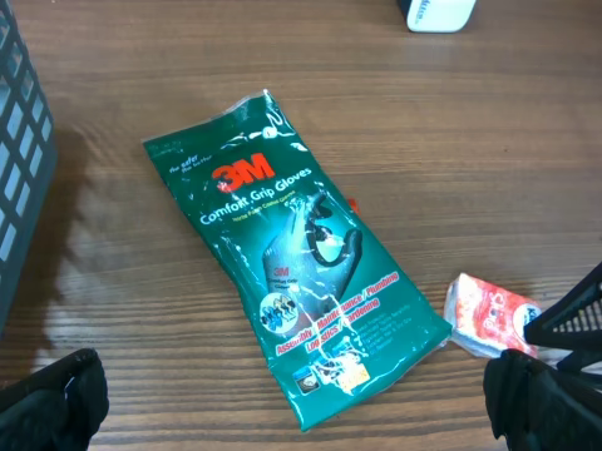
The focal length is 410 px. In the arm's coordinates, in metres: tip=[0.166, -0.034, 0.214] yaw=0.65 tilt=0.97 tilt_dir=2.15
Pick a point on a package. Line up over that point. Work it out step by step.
Package: at (346, 325)
Spot straight below the gripper: (262, 427)
Error right in the picture ≈ 0.059 m
Error up in the picture ≈ 0.072 m
Picture right, in the arm's axes = (cos(yaw), sin(yaw)) = (cos(0.65), sin(0.65)) = (0.796, 0.605)
Picture up, in the arm's axes = (-sin(yaw), cos(yaw)) = (-0.605, 0.796)
Move = error right × picture right + error up × picture up = 0.059 × (0.796, 0.605) + 0.072 × (-0.605, 0.796) = (0.003, 0.093) m
Target = tip + move = (0.166, -0.034) + (0.003, 0.093) = (0.169, 0.059) m
Distance to move = √(0.003² + 0.093²) = 0.093 m
Lined up already (within 0.02 m)? 0.093 ≥ 0.02, so no
